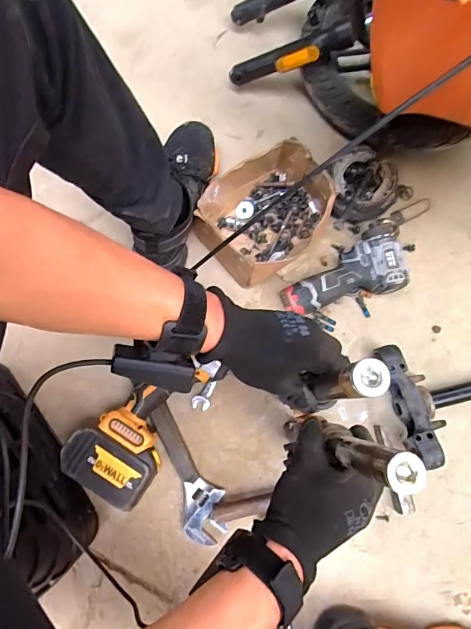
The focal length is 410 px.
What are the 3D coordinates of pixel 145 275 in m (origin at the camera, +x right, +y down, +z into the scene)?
(-0.063, -0.027, 0.284)

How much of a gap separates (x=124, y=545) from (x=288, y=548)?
37.4 cm

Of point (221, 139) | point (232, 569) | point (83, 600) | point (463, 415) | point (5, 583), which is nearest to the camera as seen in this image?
point (232, 569)

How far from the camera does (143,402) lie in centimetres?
57.7

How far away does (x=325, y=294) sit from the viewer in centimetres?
61.4

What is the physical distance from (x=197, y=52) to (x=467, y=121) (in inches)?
19.40

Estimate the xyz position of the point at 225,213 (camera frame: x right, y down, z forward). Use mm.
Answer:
(-17, -171, 690)

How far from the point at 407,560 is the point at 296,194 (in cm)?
58.2

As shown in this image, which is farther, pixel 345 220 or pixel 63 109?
pixel 345 220

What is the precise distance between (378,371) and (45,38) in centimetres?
30.5

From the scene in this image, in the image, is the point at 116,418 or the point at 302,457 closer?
the point at 302,457

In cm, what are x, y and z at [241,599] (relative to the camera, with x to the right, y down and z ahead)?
(0.4, 18.8, 26.9)

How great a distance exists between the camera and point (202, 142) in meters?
0.658

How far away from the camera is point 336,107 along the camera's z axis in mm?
694

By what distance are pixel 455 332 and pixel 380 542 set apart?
13.38 inches

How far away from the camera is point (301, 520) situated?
1.013 ft

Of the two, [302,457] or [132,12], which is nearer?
[302,457]

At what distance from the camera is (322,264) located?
26.65 inches

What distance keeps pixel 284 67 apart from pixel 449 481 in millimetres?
704

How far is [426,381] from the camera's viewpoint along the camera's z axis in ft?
2.149

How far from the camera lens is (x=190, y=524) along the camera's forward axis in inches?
22.74

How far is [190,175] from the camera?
24.07 inches

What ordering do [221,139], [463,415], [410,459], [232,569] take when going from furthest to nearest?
1. [221,139]
2. [463,415]
3. [232,569]
4. [410,459]
